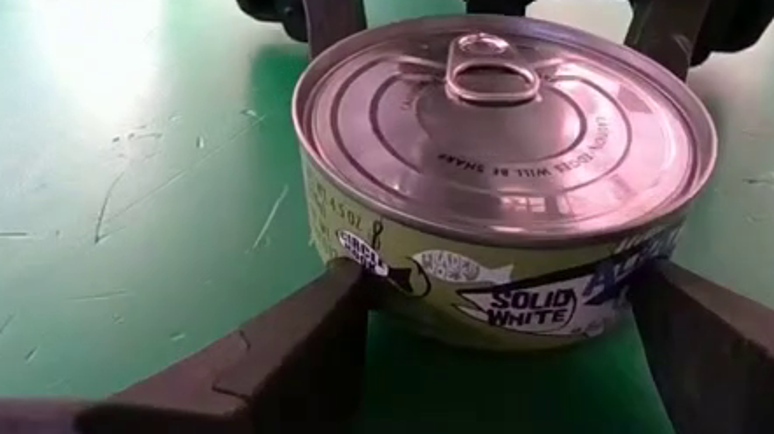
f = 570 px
How far the fingers are from the silver can at x=508, y=142 (mm)? Answer in JSON. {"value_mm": 28}
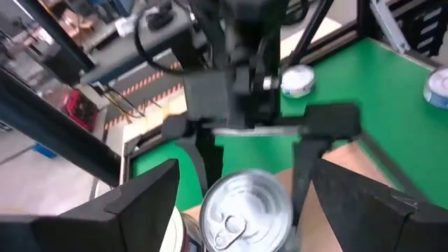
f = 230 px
How far the fingers are from the tuna can at x=246, y=210 (mm)? Answer in JSON. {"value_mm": 103}
